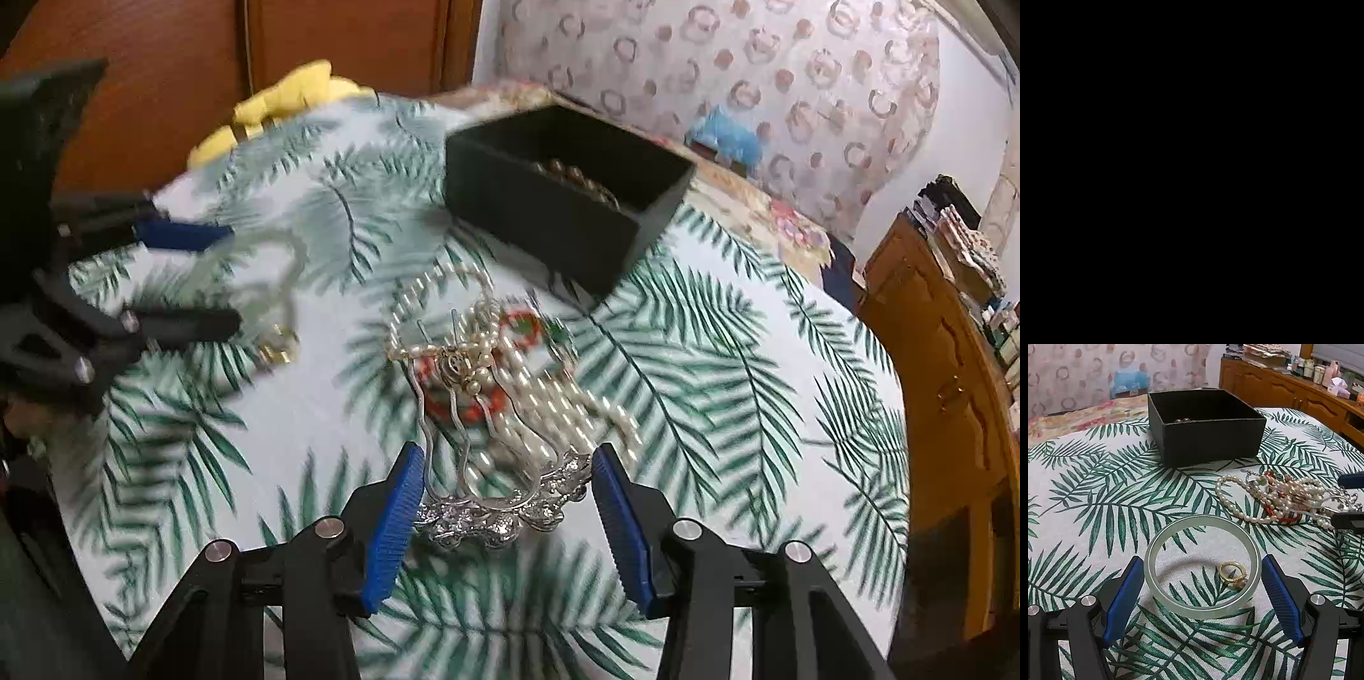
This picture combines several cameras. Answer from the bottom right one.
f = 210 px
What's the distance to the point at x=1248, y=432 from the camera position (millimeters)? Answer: Somewhere near 233 mm.
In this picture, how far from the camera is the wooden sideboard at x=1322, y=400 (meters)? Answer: Maybe 1.021 m.
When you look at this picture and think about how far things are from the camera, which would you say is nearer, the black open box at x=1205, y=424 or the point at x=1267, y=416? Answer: The black open box at x=1205, y=424 is in front.
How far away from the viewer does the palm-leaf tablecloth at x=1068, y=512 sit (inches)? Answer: It's 7.3 in away.
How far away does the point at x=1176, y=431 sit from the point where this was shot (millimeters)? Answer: The camera is 204 mm from the point at x=1176, y=431.
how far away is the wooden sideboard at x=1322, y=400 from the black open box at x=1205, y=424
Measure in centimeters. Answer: I get 130.3 cm.
